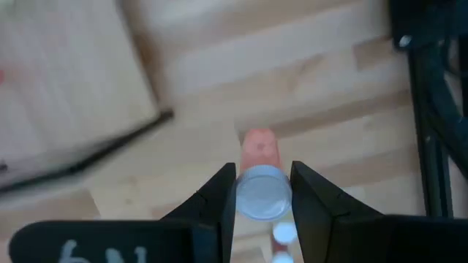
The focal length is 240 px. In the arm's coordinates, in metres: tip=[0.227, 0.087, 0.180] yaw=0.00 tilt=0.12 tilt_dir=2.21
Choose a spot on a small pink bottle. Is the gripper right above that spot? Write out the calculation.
Small pink bottle: pixel (261, 182)
Where the gripper would land: (259, 173)
Gap right in the image ≈ 0.001 m
Gap up in the image ≈ 0.003 m
Image right, in the arm's axes = (cos(yaw), sin(yaw)) = (cos(0.00), sin(0.00)) = (1.000, 0.000)
Image up, in the arm's axes = (-sin(yaw), cos(yaw)) = (0.000, 1.000)
Move = gap right × image right + gap up × image up = 0.001 × (1.000, 0.000) + 0.003 × (0.000, 1.000) = (0.001, 0.003) m
Target = tip + move = (0.227, 0.087) + (0.001, 0.003) = (0.228, 0.090) m
Length of the move = √(0.001² + 0.003²) = 0.003 m
Lined up (within 0.02 m)? 0.003 < 0.02, so yes
